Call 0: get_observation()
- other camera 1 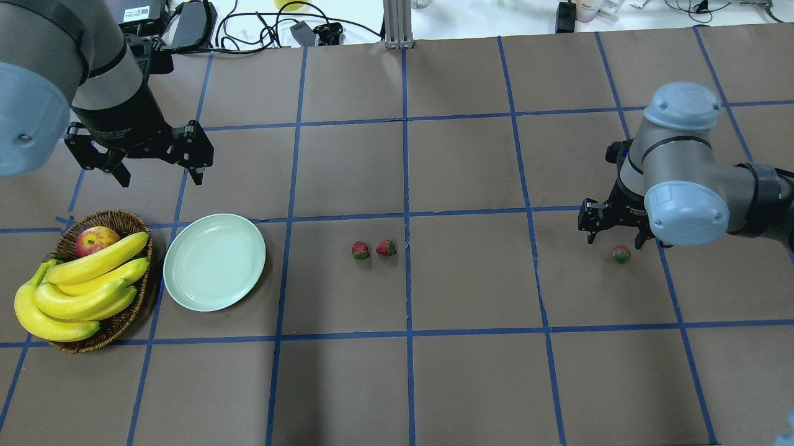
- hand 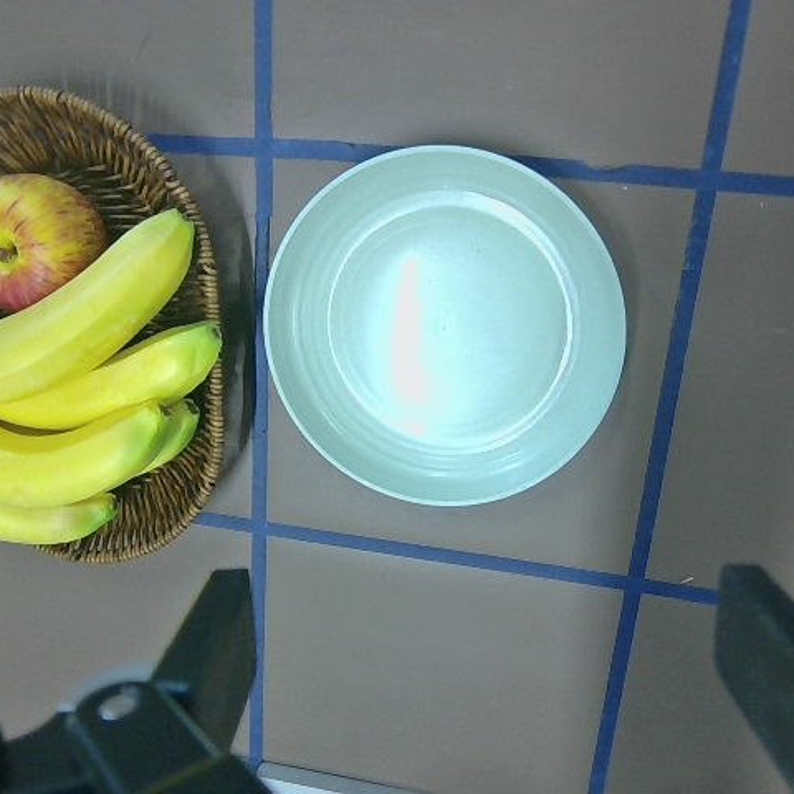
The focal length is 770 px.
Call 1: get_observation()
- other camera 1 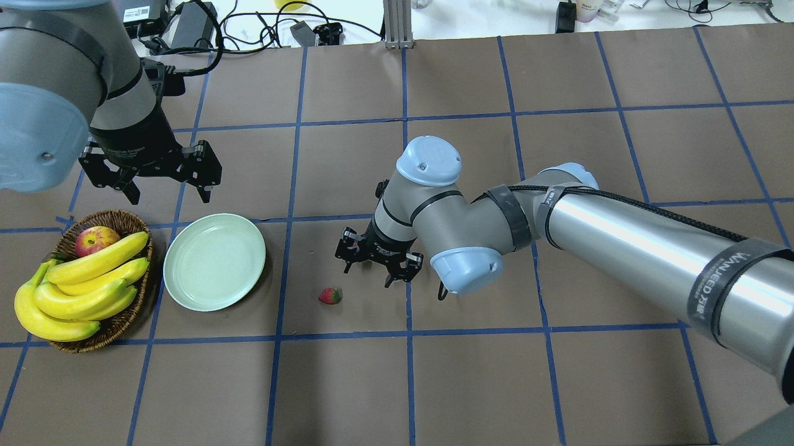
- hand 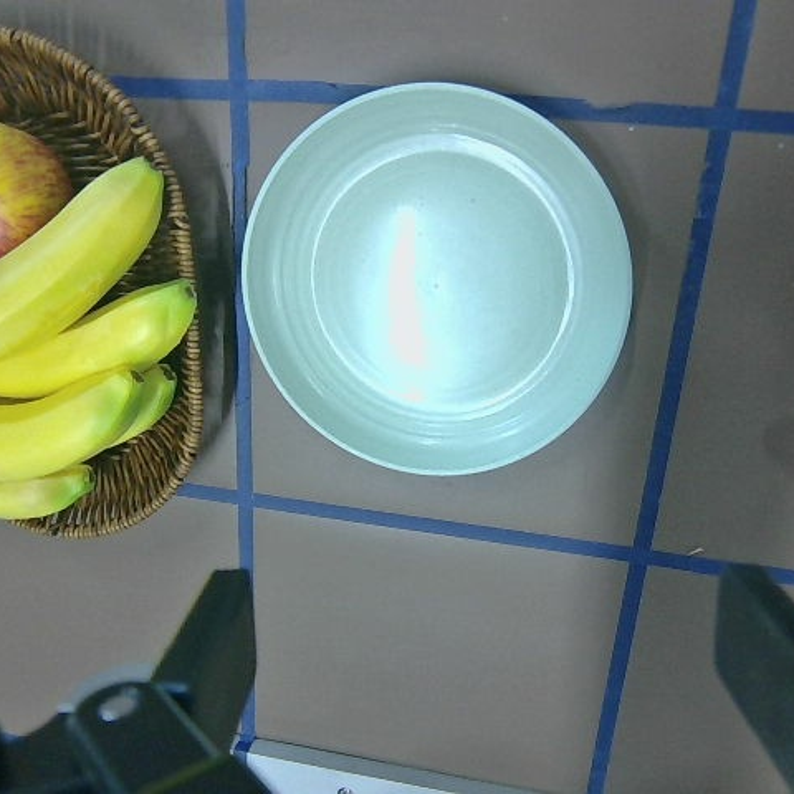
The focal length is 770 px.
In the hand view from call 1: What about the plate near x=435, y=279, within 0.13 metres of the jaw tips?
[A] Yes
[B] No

B

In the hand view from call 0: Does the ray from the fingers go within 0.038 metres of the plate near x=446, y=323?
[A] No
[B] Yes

B

